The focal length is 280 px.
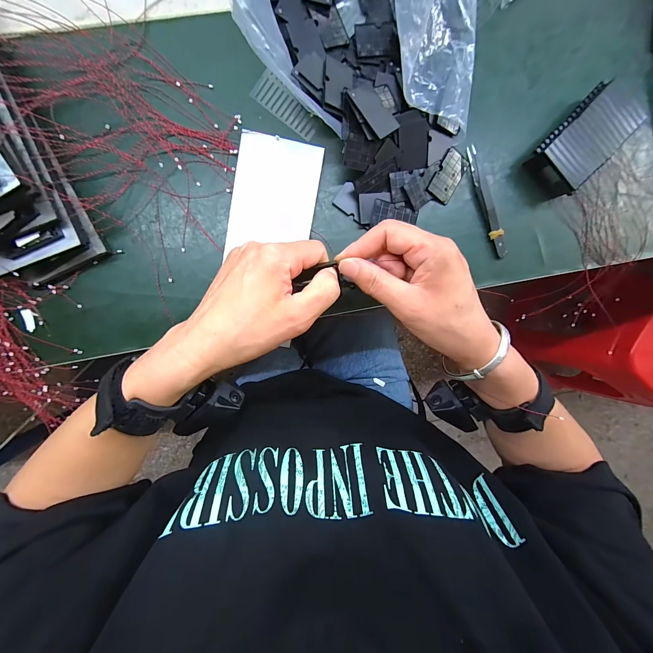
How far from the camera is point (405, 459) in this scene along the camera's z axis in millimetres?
259

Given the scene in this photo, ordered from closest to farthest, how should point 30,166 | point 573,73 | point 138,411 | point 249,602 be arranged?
point 249,602 < point 138,411 < point 30,166 < point 573,73

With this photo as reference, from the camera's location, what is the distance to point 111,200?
27.0 cm

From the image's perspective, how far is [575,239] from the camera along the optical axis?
1.030 ft

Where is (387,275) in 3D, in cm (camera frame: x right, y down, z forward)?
(4.4, -3.7, 20.7)

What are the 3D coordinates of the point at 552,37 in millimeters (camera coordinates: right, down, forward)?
(230, -294, 288)

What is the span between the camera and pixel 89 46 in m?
0.255

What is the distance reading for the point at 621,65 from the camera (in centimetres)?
29.1

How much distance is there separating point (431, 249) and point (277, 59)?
21.9 centimetres

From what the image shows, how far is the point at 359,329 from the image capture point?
461 mm

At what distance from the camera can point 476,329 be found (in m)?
0.199

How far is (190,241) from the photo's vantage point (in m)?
0.286

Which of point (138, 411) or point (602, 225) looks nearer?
point (138, 411)

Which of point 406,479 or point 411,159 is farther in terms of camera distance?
point 411,159

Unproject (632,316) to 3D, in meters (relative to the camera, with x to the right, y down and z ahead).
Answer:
(0.713, -0.023, 0.661)

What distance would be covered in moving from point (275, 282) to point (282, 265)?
1.2 centimetres

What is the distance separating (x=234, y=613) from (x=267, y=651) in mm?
28

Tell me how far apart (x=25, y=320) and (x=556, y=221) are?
558mm

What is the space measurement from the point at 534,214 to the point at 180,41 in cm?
39.7

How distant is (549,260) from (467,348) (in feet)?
0.656

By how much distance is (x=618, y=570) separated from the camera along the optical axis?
19.1 cm

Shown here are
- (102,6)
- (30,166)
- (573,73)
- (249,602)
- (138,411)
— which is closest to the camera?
(249,602)

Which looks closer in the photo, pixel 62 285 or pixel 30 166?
pixel 30 166
